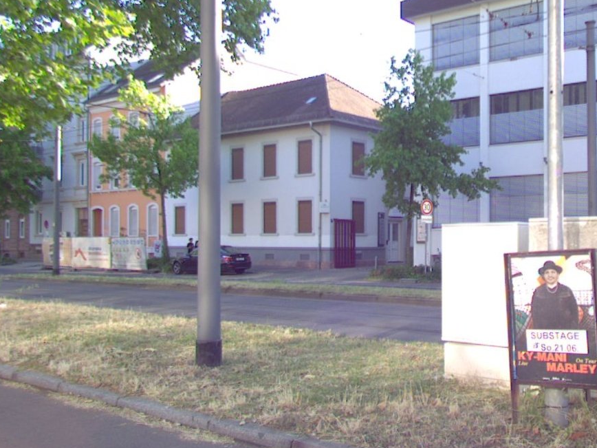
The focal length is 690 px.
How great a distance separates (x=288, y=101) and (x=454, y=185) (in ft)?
62.4

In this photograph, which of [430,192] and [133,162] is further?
[133,162]

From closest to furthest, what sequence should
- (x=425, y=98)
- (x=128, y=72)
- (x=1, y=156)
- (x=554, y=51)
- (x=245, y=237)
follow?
(x=554, y=51) < (x=128, y=72) < (x=425, y=98) < (x=245, y=237) < (x=1, y=156)

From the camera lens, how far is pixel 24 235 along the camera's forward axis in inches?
2400

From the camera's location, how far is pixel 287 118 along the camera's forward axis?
39.9 m

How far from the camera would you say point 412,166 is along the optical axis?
26327 millimetres

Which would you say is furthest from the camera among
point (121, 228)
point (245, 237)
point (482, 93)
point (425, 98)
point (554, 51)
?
point (121, 228)

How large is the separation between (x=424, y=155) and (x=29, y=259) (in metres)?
43.2

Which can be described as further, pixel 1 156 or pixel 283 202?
pixel 1 156

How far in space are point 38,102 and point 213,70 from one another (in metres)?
4.99

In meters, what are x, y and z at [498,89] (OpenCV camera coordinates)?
(9.02, -5.94, 30.05)

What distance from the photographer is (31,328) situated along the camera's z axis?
10580 millimetres

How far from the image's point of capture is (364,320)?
13953mm

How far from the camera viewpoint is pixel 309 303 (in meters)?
18.5

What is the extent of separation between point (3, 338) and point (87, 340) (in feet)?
4.41

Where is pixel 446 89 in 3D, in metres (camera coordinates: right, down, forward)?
(5.95, -5.27, 27.14)

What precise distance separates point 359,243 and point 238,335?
29400 mm

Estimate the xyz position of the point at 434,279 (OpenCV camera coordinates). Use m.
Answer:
(5.40, 2.13, 26.74)

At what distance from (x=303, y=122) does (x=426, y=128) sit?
1093 cm

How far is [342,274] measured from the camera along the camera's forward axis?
3476 cm

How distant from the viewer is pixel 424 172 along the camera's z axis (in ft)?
86.2

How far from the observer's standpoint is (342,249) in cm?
3779

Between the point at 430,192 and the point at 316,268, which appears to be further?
the point at 316,268
